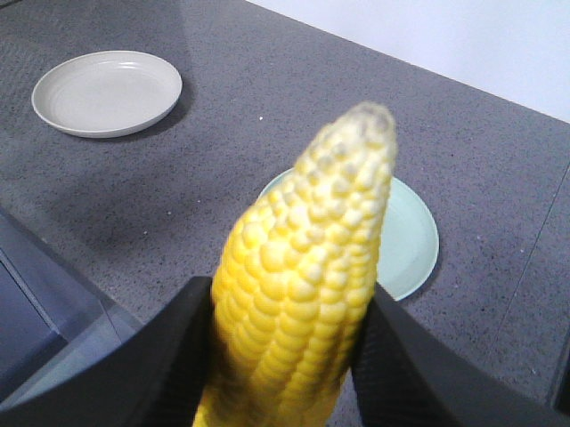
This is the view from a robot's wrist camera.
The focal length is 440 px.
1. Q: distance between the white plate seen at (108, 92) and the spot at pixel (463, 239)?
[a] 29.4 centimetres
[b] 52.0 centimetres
[b] 52.0 centimetres
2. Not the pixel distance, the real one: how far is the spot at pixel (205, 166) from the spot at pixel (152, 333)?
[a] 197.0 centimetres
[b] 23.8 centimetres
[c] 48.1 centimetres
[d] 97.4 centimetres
[c] 48.1 centimetres
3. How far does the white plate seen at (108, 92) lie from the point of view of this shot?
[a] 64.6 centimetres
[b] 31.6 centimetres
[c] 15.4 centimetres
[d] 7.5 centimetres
[a] 64.6 centimetres
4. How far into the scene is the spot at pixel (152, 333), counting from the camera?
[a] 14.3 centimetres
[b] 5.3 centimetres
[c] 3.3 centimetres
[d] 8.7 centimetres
[d] 8.7 centimetres
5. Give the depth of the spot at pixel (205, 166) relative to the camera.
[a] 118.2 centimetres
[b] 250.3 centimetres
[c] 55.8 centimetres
[c] 55.8 centimetres
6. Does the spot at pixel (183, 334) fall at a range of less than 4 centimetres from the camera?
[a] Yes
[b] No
[b] No
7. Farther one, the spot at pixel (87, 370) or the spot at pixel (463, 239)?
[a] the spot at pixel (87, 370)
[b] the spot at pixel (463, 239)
[b] the spot at pixel (463, 239)
